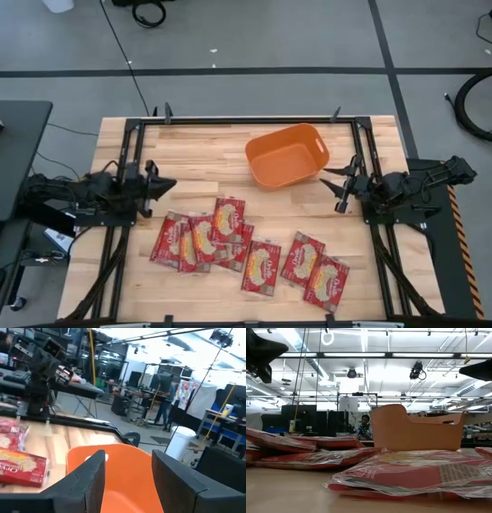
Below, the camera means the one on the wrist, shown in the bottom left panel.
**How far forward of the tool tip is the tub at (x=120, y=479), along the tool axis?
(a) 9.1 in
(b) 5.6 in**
(a)

